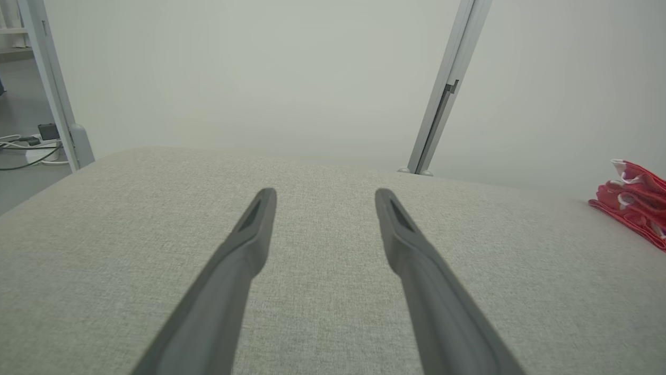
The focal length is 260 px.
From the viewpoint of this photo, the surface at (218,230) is 10.8 in away.
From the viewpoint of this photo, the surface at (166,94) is 27.0 in away.
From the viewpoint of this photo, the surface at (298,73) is 25.5 in away.
